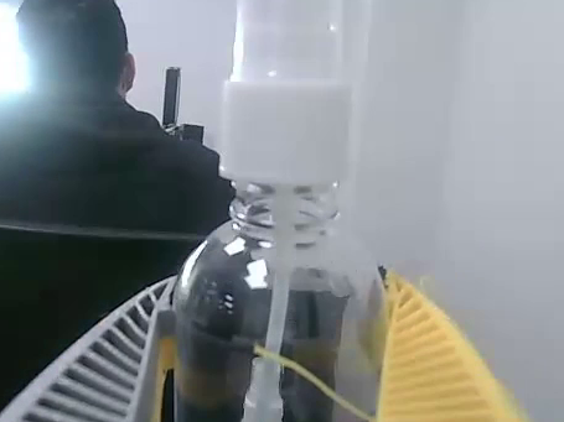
quick check: the surface at (262, 389) or the surface at (37, 335) closer to cam? Answer: the surface at (262, 389)
Work out how far the surface at (398, 301) is from the camera's viewpoint. Answer: ~4.5 inches
How far from the camera would you say the capped spray bottle seen at (274, 313) is? Answer: ~4.2 inches
The surface at (176, 333) — depth? Answer: ~4.5 inches
does the surface at (155, 300) sit further than 2 inches away from the lens
Yes or no? Answer: yes
In this photo, does the surface at (248, 316) lie less than 9 inches from the point the shot was taken from? Yes or no? Answer: yes
what is distance of the surface at (224, 329) to the camera Answer: ~4.3 inches
Estimate, in the real 3D scene, the distance from the surface at (248, 316) to the capped spray bottle seen at (274, 313). Answer: ~0.2 inches
